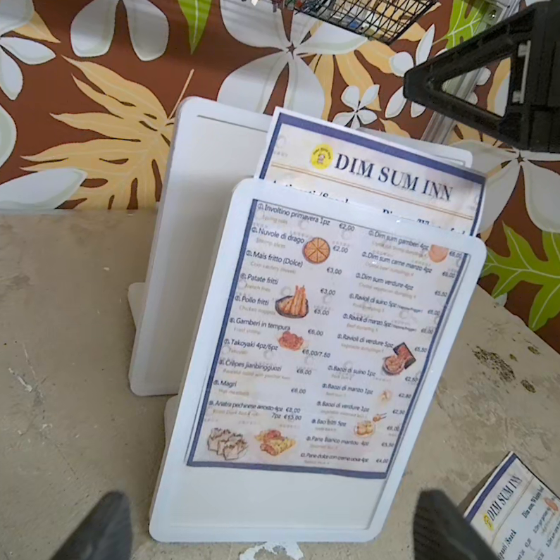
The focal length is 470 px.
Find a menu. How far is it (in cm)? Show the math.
Position in the image: (341, 293)
Edges: (304, 471), (366, 227)
Span in the image = sqrt((366 - 304)^2 + (471 - 227)^2) = 252 px
Real span: about 15.5 cm
Depth = focal length * real span / span in the image = 470 * 15.5 / 252 = 28.9 cm
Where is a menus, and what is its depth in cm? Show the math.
Position in the image: (322, 158)
Edges: (267, 143), (481, 200)
Span in the image = sqrt((481 - 267)^2 + (200 - 143)^2) = 221 px
Real span: about 13.2 cm
Depth = focal length * real span / span in the image = 470 * 13.2 / 221 = 28.1 cm
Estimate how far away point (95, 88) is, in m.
0.520
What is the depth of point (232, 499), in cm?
30.1
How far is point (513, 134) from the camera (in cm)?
24.4
